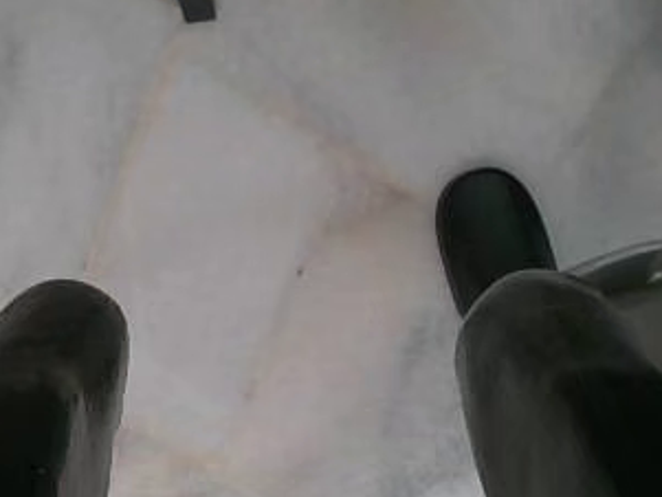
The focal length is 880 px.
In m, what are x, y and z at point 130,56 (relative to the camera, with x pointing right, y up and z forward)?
(-0.140, 0.135, 0.611)

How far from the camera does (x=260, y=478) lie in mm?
642

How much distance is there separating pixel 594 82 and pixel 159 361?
1.171 feet

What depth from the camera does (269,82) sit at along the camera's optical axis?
24.10 inches

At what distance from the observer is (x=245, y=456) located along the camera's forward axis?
0.640 m

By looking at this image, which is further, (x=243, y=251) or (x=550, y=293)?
(x=243, y=251)

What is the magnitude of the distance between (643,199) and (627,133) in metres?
0.046

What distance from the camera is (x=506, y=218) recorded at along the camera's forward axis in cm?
60.3

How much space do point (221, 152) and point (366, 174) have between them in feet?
0.336

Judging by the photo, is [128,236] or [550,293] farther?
[128,236]

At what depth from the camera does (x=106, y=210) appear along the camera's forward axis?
0.624 metres

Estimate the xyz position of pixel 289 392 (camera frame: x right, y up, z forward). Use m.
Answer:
(-0.030, -0.105, 0.634)

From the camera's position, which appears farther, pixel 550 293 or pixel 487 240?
pixel 487 240

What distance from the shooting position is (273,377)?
63.4 cm

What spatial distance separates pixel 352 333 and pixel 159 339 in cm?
14.1

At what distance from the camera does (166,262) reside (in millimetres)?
627

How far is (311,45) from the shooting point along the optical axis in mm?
609

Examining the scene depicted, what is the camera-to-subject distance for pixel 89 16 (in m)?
0.608

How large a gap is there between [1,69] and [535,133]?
37.6cm

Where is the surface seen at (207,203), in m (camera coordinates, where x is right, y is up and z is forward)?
(-0.087, 0.032, 0.622)

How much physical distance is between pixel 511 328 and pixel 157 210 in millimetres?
550
